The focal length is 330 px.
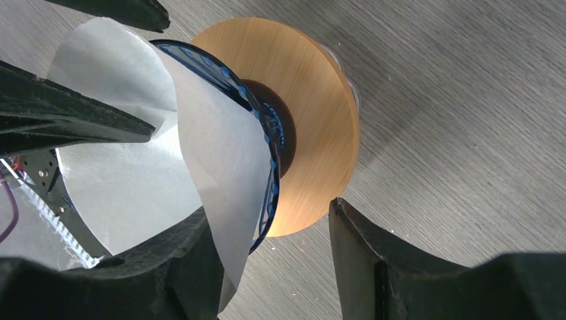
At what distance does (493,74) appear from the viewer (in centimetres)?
20.3

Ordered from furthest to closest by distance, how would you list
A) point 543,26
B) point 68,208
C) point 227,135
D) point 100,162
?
point 68,208, point 543,26, point 100,162, point 227,135

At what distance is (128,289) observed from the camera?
5.2 centimetres

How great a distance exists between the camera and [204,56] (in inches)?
4.42

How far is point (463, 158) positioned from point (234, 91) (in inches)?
6.99

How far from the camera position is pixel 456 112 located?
0.712 feet

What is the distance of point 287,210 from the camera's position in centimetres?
18.0

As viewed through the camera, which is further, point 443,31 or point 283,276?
point 283,276

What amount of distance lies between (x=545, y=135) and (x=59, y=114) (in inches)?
9.97

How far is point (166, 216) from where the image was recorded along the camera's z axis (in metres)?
0.145

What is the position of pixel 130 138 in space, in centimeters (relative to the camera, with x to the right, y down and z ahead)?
(-6.6, -0.9, 14.3)

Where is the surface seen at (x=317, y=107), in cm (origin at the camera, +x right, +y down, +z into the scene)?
(1.7, -2.5, 15.8)

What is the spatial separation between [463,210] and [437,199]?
18 millimetres

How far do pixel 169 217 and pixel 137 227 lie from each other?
14 millimetres

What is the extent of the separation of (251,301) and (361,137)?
21.0 centimetres

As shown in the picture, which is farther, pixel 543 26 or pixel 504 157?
pixel 504 157

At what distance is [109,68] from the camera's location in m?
0.128

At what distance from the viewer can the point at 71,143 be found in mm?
138

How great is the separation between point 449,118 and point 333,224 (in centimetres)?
13.8

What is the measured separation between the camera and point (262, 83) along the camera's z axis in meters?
0.167

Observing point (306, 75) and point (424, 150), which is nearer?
point (306, 75)

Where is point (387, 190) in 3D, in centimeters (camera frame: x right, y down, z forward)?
(8.0, 2.3, 25.0)

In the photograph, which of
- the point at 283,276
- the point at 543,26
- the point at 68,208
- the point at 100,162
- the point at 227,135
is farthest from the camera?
the point at 68,208
